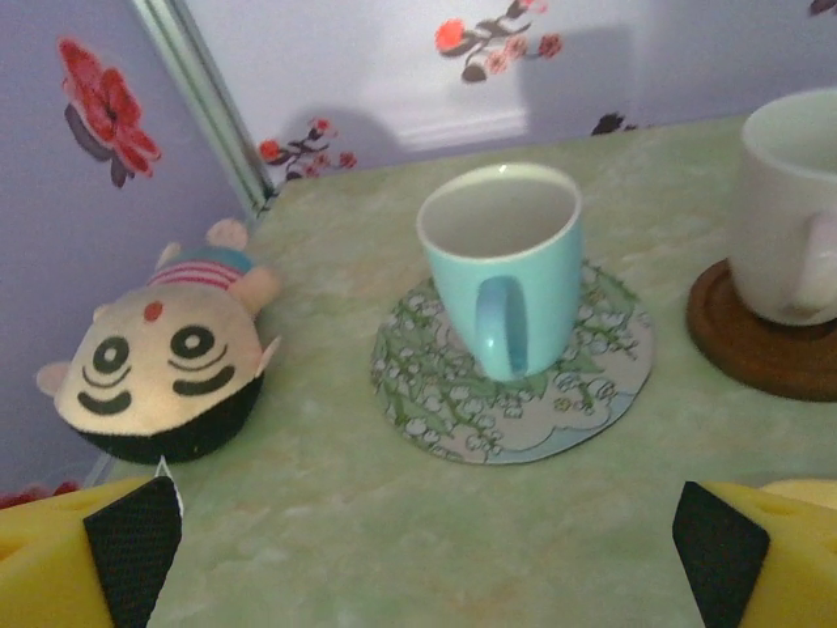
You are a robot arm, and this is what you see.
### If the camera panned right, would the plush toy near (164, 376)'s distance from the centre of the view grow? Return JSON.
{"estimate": "yes"}

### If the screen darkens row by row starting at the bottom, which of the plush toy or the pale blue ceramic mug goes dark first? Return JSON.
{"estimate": "the plush toy"}

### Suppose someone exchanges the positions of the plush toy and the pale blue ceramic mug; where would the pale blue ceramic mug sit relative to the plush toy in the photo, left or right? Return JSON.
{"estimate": "left"}

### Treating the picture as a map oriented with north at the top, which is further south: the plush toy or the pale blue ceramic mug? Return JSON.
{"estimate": "the plush toy"}

